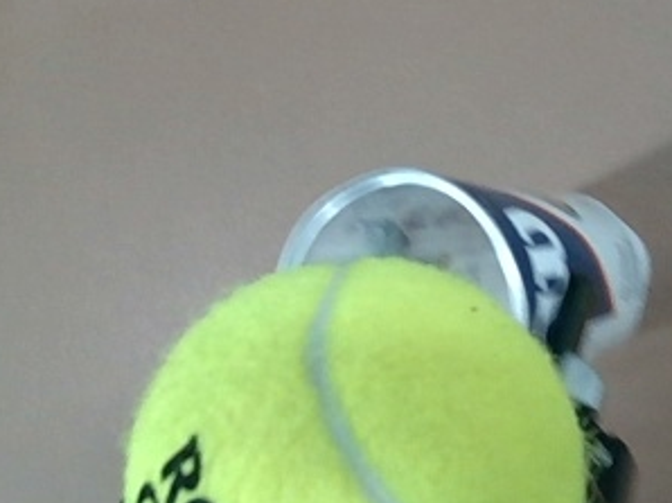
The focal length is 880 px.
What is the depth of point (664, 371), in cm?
41.0
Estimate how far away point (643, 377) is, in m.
0.41
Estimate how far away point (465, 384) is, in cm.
11.4
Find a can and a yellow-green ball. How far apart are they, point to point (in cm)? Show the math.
Can: pixel (524, 244), depth ≈ 23.6 cm
Yellow-green ball: pixel (359, 459), depth ≈ 10.3 cm
Difference across the image ≈ 3.7 cm
Depth difference = 23.6 - 10.3 = 13.3 cm
Distance = √(difference across the image² + depth difference²) = √(3.7² + 13.3²) = 13.8 cm
